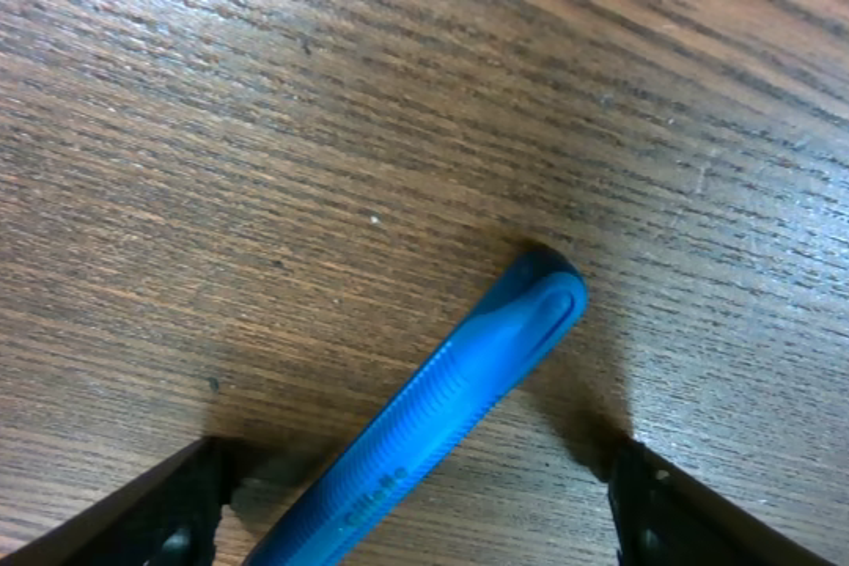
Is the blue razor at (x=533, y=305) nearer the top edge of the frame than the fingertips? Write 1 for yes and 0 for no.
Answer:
1
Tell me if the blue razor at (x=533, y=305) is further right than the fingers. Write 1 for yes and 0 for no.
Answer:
1
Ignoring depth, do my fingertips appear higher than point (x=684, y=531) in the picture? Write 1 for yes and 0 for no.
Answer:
1
